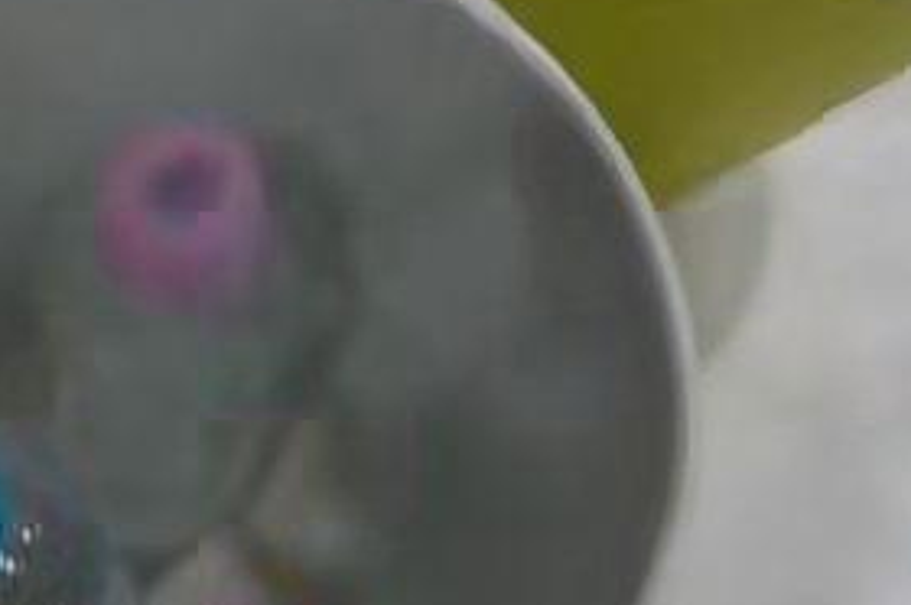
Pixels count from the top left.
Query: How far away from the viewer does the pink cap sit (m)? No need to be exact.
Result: It's 0.26 m away.
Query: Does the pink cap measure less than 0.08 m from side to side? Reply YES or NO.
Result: YES.
